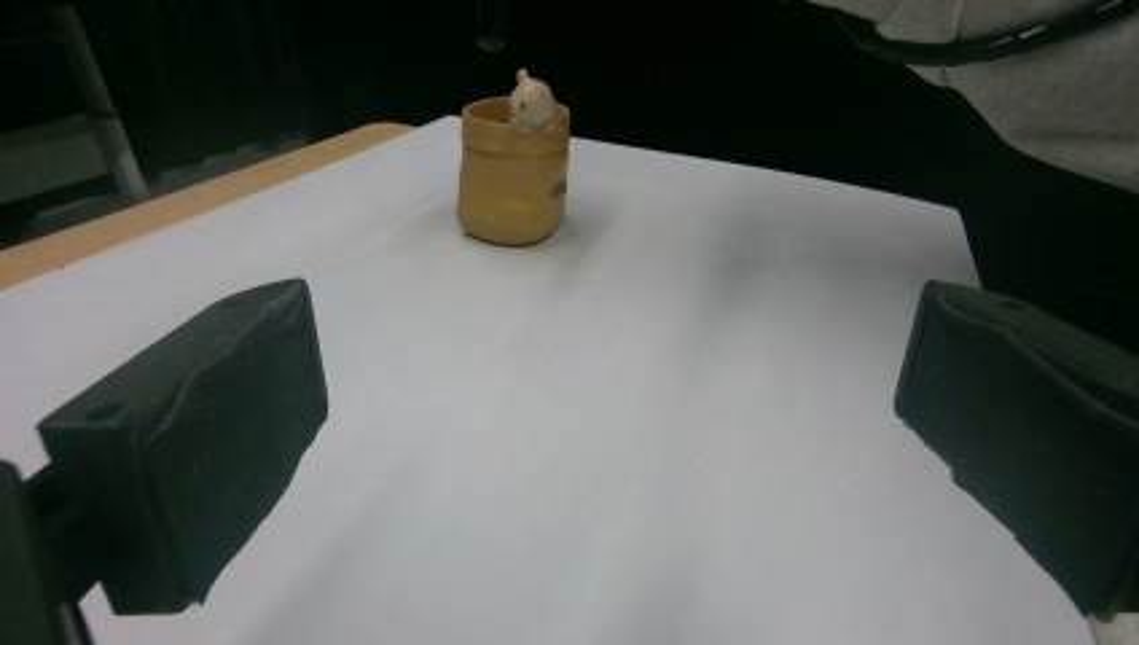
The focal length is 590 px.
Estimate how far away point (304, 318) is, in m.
0.080
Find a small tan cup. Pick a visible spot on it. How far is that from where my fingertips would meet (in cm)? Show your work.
Where the fingertips would meet: at (621, 333), depth ≈ 11.2 cm
Small tan cup: at (517, 162), depth ≈ 36.0 cm
Forward = object depth - fingertip depth = 36.0 - 11.2 = 24.8 cm
Right of the fingertips ≈ -4.2 cm
Down from the fingertips ≈ -10.1 cm
Total distance = sqrt(forward^2 + right^2 + down^2) = sqrt(24.8^2 + (-4.2)^2 + (-10.1)^2) = 27.1 cm
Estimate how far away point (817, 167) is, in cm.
70.4
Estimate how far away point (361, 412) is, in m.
0.252
